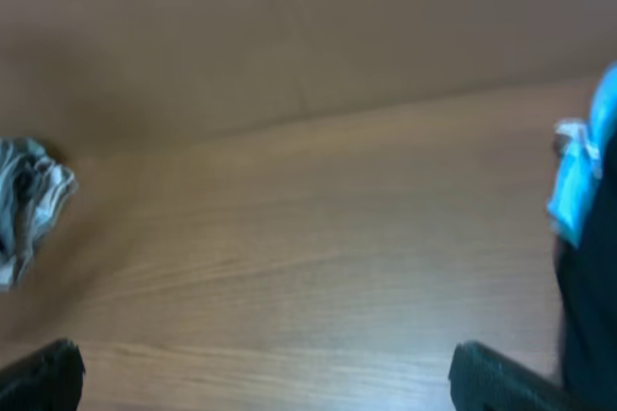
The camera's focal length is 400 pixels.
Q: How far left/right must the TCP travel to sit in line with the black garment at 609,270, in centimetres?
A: right: 32
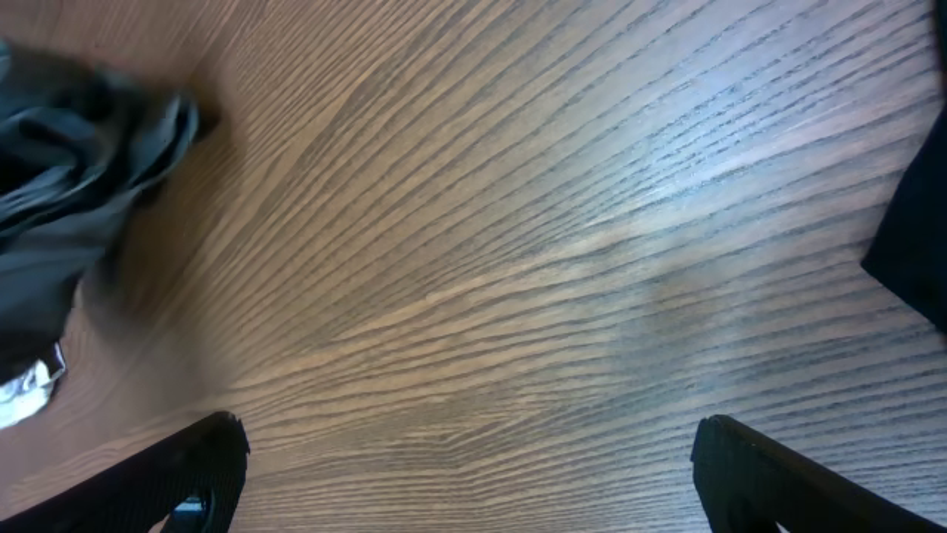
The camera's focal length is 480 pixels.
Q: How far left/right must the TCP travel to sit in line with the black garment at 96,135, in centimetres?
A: left: 24
